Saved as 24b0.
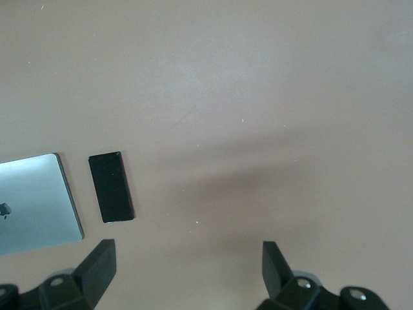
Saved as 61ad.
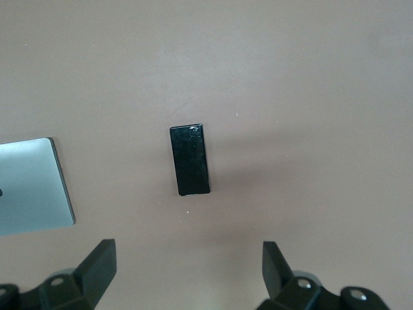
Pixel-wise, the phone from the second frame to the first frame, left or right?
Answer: left
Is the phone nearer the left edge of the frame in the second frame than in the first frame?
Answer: no
